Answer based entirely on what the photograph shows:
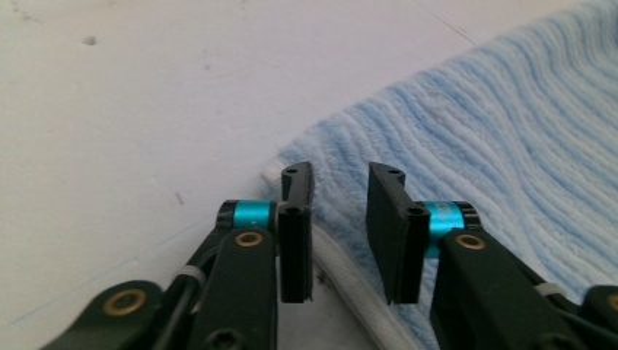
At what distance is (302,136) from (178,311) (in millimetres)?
80

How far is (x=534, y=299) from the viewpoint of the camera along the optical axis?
5.3cm

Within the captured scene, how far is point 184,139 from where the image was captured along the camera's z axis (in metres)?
0.128

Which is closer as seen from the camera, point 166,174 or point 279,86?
point 166,174

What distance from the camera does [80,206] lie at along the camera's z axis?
107 millimetres

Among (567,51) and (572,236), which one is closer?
(572,236)

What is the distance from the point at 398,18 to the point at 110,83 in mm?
167

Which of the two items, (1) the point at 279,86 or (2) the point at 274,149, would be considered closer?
(2) the point at 274,149

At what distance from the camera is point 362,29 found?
186mm

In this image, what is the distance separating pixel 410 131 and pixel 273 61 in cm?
7.8

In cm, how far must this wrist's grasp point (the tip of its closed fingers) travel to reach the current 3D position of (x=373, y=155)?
2.2

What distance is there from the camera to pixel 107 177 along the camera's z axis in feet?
0.375

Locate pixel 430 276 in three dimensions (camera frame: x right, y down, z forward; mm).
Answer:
(35, 29, 91)

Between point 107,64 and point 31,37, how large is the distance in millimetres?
41

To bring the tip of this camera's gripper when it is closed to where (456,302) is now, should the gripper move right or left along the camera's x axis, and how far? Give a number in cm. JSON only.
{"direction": "right", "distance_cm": 2.0}

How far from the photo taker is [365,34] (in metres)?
0.184

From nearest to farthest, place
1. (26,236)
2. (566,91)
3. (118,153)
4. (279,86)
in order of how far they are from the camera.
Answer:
(26,236)
(118,153)
(279,86)
(566,91)

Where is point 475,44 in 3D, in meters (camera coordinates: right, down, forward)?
(0.102, -0.080, 0.193)

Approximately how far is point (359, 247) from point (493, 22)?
0.665ft

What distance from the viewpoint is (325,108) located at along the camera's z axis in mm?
147

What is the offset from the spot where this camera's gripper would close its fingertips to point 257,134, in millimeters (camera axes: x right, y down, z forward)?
(-31, -24, 20)

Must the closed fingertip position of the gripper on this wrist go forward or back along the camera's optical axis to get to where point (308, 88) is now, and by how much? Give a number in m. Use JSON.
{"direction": "forward", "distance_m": 0.040}

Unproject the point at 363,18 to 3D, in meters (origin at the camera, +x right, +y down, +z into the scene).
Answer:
(0.033, -0.097, 0.194)

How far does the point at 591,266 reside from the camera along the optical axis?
9.9 centimetres

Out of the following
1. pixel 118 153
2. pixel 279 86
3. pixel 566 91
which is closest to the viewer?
pixel 118 153

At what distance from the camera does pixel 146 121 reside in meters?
0.130

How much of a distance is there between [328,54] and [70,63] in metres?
0.123
